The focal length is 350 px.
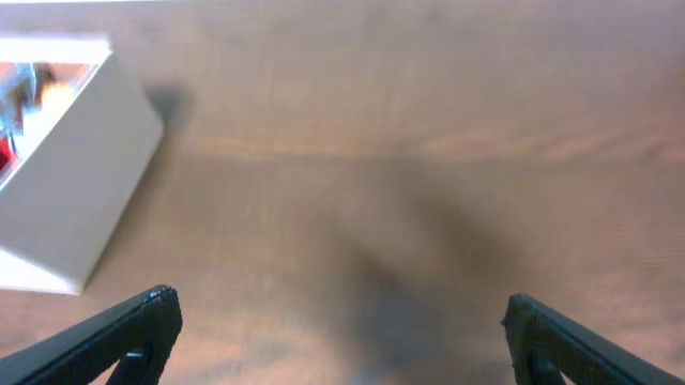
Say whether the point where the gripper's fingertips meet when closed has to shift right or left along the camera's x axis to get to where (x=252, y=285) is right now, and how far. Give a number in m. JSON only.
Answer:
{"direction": "left", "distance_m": 0.069}

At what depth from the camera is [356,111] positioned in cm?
37.9

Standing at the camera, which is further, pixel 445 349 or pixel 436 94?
pixel 436 94

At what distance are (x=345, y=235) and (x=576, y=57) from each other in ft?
1.196

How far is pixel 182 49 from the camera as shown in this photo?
462 mm

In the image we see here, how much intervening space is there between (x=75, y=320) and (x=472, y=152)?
1.211 ft

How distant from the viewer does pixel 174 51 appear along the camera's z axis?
46.0cm

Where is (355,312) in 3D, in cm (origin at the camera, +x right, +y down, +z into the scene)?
(1.2, 9.1, 25.9)

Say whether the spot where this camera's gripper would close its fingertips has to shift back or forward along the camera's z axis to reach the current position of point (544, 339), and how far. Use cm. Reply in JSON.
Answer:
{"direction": "back", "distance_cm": 1.8}

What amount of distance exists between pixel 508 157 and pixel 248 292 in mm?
267

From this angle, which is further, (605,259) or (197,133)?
(197,133)

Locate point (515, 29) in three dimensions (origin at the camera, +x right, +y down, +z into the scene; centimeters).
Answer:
(23.2, -21.3, 45.4)

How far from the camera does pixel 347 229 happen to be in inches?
11.77

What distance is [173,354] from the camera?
0.248m

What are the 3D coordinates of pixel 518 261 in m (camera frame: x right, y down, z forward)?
(0.142, 0.056, 0.275)

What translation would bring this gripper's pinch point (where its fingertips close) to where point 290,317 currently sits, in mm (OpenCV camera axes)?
(-36, 60, 165)

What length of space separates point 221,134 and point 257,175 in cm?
7.4

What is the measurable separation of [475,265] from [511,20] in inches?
14.48

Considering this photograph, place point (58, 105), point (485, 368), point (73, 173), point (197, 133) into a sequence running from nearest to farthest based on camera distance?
point (485, 368), point (73, 173), point (58, 105), point (197, 133)

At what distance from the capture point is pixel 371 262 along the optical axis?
281 millimetres

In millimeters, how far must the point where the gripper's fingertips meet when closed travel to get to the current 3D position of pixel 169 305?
47

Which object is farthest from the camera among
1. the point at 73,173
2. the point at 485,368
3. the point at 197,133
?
the point at 197,133

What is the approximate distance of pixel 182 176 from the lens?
0.340 meters

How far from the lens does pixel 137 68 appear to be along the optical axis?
44.4 cm

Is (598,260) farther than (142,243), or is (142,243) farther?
(142,243)

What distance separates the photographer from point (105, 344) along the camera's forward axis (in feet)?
0.228

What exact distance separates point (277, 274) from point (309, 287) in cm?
2.9
